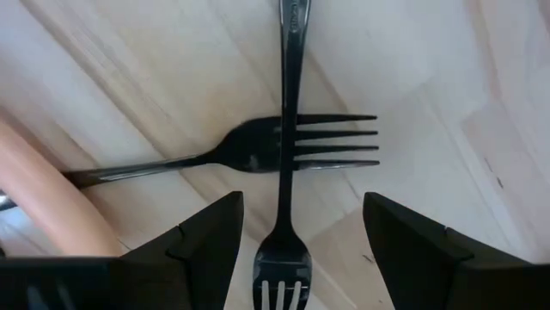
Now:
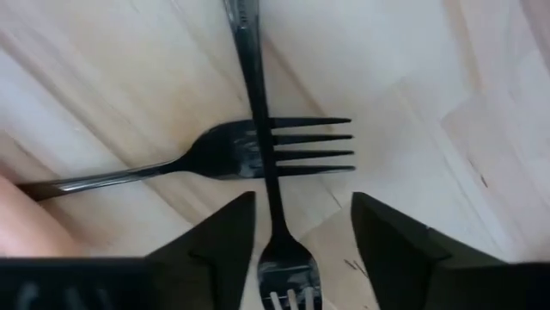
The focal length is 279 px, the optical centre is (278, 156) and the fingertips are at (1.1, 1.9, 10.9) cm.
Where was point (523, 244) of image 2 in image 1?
[535, 243]
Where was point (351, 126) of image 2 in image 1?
[376, 122]
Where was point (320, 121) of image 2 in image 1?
[346, 118]
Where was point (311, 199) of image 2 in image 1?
[333, 193]
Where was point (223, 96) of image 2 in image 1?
[256, 95]
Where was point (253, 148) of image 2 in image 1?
[278, 143]
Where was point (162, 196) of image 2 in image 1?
[194, 186]
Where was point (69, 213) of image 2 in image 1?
[107, 200]
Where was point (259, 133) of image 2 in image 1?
[284, 129]
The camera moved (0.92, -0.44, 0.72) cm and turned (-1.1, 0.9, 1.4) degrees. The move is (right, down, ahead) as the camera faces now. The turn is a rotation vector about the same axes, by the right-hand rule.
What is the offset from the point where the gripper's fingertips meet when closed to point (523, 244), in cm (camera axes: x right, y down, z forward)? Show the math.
Same point in image 1: (535, 243)
Lens distortion: small
Corrected for the turn = (535, 243) rotated by (1.1, -0.9, -1.4) degrees = (528, 230)
Shift in y = 230 - 244 = -14 px
Pixels from centre = 230 - 156 = 74 px
Depth = (focal length · move down - pixels from centre · move ahead) / shift = (279 · (-0.44) - 74 · 0.72) / (-14) = (-122.76 - 53.28) / (-14) = -176.04 / (-14) = 12.6 cm
Right of the camera = (x - centre x) · depth / focal length = (523 - 278) · 12.6 / 279 = 11.1 cm
Down from the camera = (y - centre y) · depth / focal length = (244 - 156) · 12.6 / 279 = 4.0 cm
Offset = (right, down, depth) - fingertips = (11.1, 4.0, 12.6) - (1.1, 1.9, 10.9) = (10.0, 2.1, 1.7) cm
Between the fingers? no
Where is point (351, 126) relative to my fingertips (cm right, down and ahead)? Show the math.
Same point in image 1: (376, 122)
Lens distortion: small
Corrected for the turn = (376, 122) rotated by (1.1, -0.9, -1.4) degrees = (370, 114)
Shift in x = 370 - 351 = 19 px
Pixels from centre = 370 - 278 = 92 px
Depth = (focal length · move right - pixels from centre · move ahead) / shift = (279 · 0.92 - 92 · 0.72) / 19 = (256.68 - 66.24) / 19 = 190.44 / 19 = 10.0 cm
Right of the camera = (x - centre x) · depth / focal length = (351 - 278) · 10.0 / 279 = 2.6 cm
Down from the camera = (y - centre y) · depth / focal length = (126 - 156) · 10.0 / 279 = -1.1 cm
Offset = (right, down, depth) - fingertips = (2.6, -1.1, 10.0) - (1.1, 1.9, 10.9) = (1.5, -3.0, -0.9) cm
Between the fingers? no
